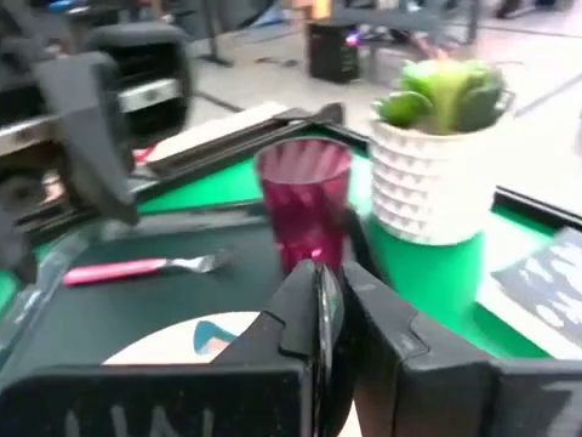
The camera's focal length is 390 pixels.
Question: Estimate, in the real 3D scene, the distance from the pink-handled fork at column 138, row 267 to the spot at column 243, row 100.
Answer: 295.2 cm

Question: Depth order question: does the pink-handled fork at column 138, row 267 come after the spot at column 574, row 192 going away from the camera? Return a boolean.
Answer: false

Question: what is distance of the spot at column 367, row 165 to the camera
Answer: 55.5 cm

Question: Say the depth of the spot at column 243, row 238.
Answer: 44.5 cm

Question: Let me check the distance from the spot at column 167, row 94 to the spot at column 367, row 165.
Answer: 38.9 cm

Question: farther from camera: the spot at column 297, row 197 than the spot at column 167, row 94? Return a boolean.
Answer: true

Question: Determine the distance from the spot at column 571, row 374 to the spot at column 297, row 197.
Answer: 29.7 cm

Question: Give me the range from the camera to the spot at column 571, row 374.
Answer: 3.4 cm

